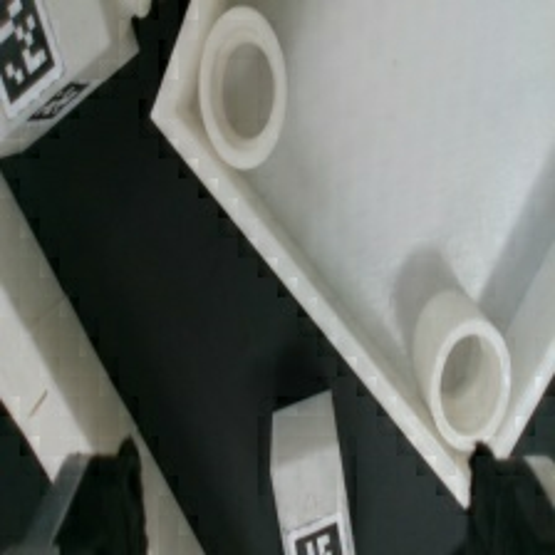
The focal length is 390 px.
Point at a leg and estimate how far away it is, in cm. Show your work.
Location: (310, 479)
Edges: (271, 482), (342, 472)
Span in pixels = sqrt((342 - 271)**2 + (482 - 472)**2) = 72 px
Actual span ~ 3.1 cm
Distance from the camera = focal length * actual span / span in pixels = 390 * 3.1 / 72 = 16.8 cm
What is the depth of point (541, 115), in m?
0.172
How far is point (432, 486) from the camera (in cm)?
20.0
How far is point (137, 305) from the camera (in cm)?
18.8
